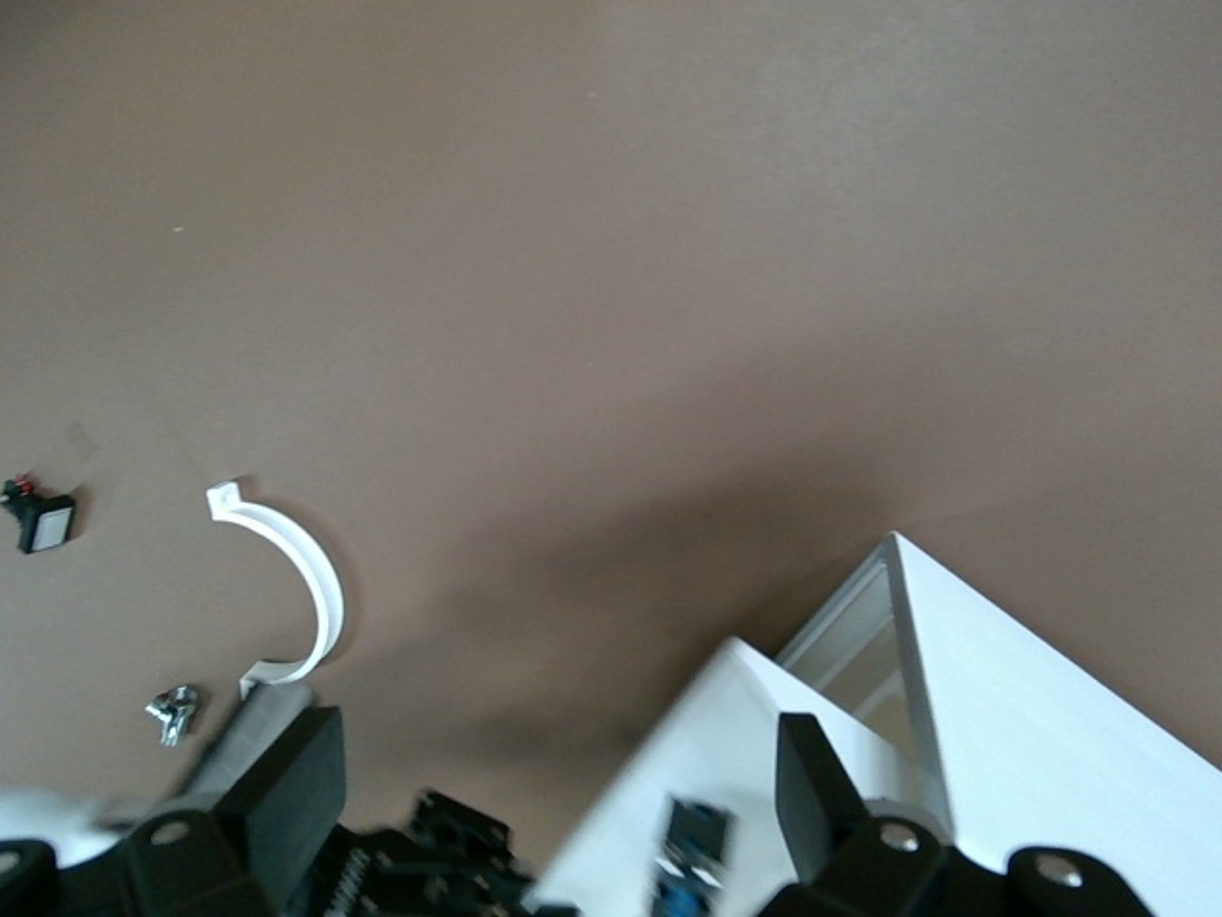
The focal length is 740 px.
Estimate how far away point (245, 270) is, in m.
0.54
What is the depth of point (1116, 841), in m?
0.30
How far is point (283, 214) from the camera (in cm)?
51.7
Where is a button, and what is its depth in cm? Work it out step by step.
Location: (688, 851)
Edges: (658, 856), (722, 866)
Size in the image = √((722 - 658)² + (866 - 856)²) = 65 px
Physical size ≈ 2.6 cm
Distance = focal length × physical size / size in the image = 740 × 2.6 / 65 = 29.6 cm
